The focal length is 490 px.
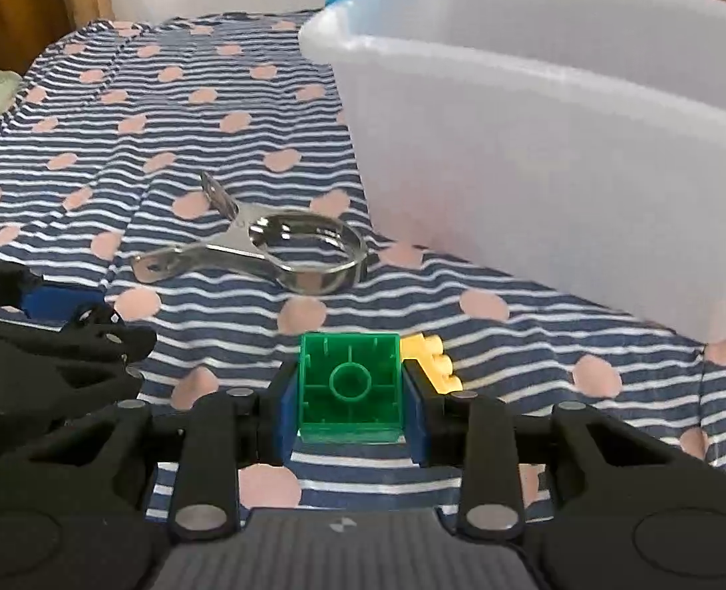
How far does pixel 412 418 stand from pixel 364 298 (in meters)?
0.16

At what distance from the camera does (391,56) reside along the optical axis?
0.595 feet

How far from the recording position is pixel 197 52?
0.46 metres

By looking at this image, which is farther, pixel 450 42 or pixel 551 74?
pixel 450 42

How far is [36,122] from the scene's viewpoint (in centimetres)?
37.8

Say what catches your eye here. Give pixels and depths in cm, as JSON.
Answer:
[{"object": "translucent white bin", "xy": [590, 148], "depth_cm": 17.5}, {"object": "green toy brick", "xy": [350, 383], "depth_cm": 12.9}]

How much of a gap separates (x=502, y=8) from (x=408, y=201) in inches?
6.35

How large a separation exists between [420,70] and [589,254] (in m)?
0.12

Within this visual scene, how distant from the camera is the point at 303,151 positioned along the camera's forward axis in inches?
13.85

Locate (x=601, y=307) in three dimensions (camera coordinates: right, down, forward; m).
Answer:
(0.130, 0.009, 0.246)

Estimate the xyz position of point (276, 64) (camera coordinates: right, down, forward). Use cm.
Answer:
(-8.5, -22.6, 44.5)

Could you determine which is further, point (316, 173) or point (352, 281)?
point (316, 173)

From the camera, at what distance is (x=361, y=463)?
20.4 cm

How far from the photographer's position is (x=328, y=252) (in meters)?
0.29

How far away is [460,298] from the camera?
0.25 m

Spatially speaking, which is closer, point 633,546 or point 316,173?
point 633,546

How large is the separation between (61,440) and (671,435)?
22.1cm

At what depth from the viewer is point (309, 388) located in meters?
0.13
